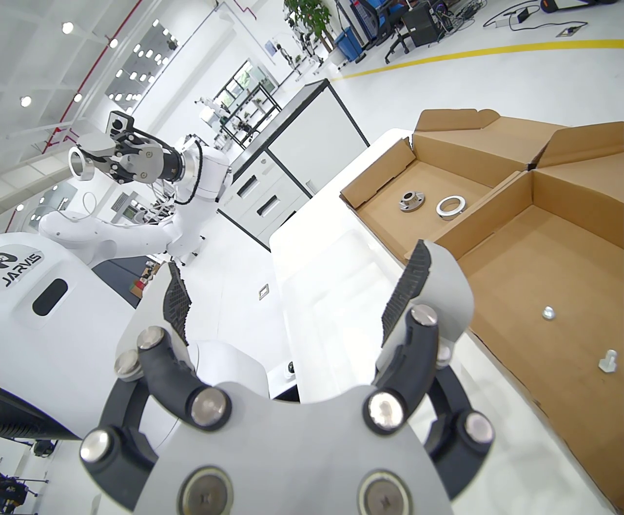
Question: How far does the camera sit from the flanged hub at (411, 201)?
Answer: Approx. 19.8 in.

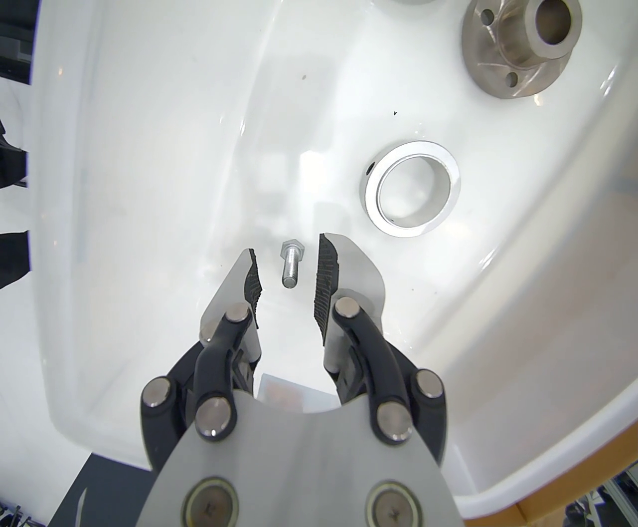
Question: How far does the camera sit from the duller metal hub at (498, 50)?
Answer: Approx. 3.6 in.

